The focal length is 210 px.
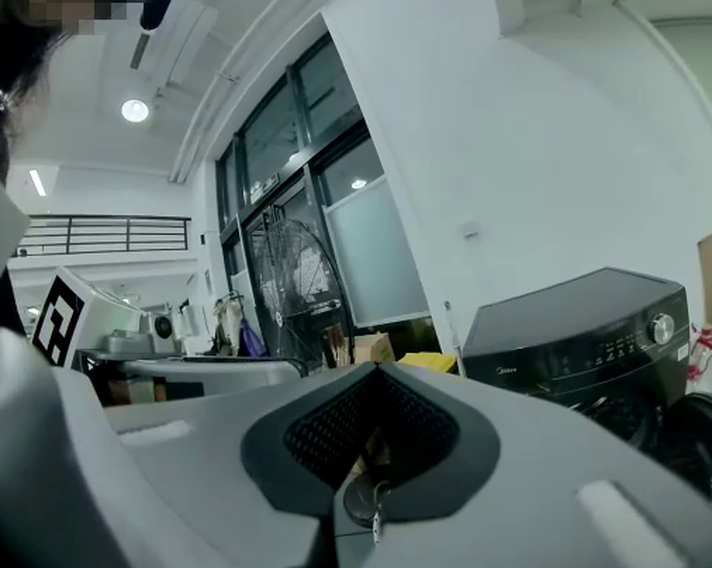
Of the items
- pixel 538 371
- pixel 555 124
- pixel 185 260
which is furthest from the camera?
pixel 185 260

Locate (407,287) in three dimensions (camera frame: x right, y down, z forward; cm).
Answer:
(41.4, 3.2, 168.8)

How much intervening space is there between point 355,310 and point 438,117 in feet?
5.60

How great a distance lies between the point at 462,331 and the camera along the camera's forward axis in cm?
115.0

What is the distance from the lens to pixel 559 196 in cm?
72.6

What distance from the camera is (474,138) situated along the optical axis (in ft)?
2.99

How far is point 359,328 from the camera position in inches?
81.16

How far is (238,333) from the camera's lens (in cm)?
274.3

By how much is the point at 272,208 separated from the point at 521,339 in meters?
2.77

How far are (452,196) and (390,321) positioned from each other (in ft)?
3.78

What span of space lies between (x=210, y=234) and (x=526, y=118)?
14.693 feet

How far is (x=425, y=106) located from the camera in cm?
102.3

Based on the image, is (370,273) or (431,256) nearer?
(431,256)

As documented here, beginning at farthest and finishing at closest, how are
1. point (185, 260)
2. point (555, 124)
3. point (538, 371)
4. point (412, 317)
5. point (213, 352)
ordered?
point (185, 260) > point (213, 352) > point (412, 317) > point (555, 124) > point (538, 371)

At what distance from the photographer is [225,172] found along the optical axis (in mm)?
3507

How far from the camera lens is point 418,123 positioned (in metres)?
1.08

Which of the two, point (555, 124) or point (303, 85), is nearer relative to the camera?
point (555, 124)

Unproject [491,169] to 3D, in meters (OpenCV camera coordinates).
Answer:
(0.724, -0.607, 0.901)

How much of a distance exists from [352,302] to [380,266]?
1.568 feet

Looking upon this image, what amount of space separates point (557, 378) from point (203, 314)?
5.23 m

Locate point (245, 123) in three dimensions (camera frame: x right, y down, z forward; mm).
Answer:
(-2024, -2753, 2936)

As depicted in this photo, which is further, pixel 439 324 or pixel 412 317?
pixel 412 317

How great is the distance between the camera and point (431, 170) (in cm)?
109.8
